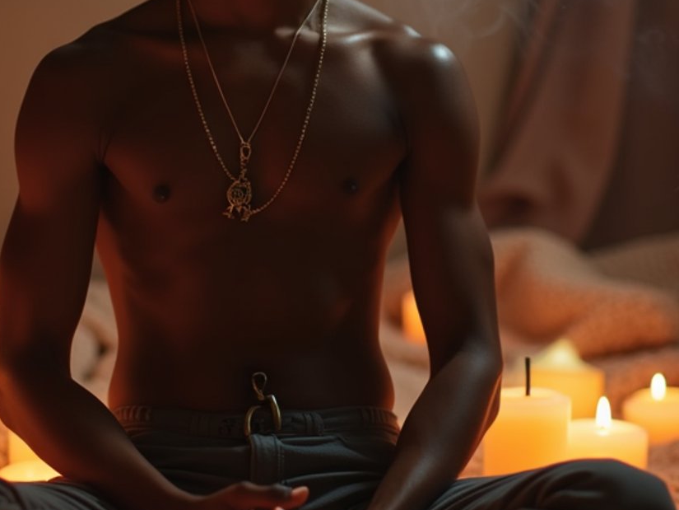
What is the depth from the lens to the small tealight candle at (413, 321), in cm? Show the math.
Edges: (407, 292), (422, 345)
True size parallel to the image plane ≈ 13.1 cm
Size in pixels = sqrt((422 - 407)^2 + (345 - 292)^2) = 55 px
Focal length ≈ 1470 px
Depth = focal length * true size / size in pixels = 1470 * 13.1 / 55 = 350.1 cm
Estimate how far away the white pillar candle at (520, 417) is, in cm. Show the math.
Edges: (526, 357), (526, 471)
True size parallel to the image plane ≈ 18.5 cm
Size in pixels = 471 - 357 = 114 px
Depth = focal length * true size / size in pixels = 1470 * 18.5 / 114 = 238.6 cm
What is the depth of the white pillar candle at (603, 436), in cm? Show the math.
Edges: (567, 435), (647, 435)
True size parallel to the image plane ≈ 13.5 cm
Size in pixels = 647 - 567 = 80 px
Depth = focal length * true size / size in pixels = 1470 * 13.5 / 80 = 248.1 cm
